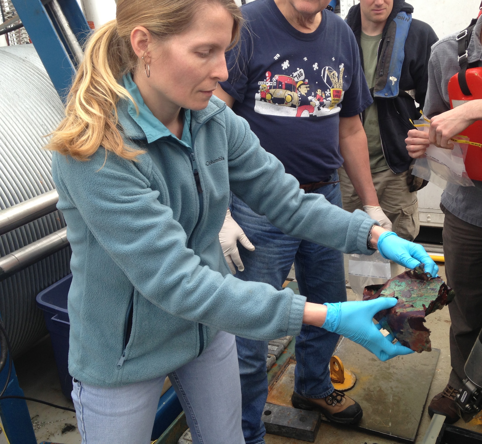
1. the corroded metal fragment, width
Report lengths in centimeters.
19 cm.
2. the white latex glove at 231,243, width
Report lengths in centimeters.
8 cm.
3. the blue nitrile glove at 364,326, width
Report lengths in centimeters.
12 cm.
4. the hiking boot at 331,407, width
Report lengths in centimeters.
9 cm.
